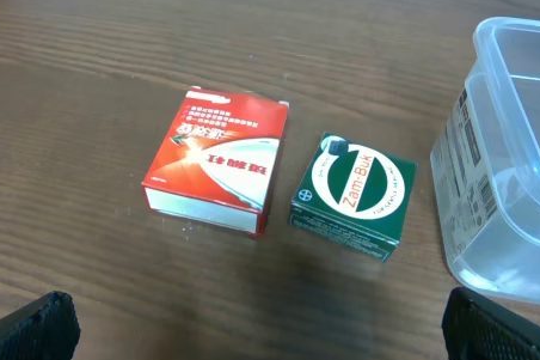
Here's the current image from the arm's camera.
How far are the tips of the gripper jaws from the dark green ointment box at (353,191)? ~146 millimeters
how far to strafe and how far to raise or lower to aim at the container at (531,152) Right: 112 millimeters and up: 12 millimeters
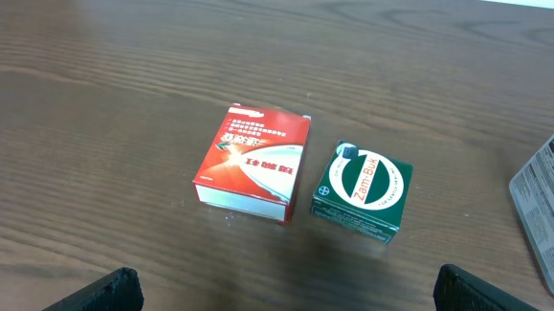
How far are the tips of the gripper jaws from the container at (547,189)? ~224 millimeters
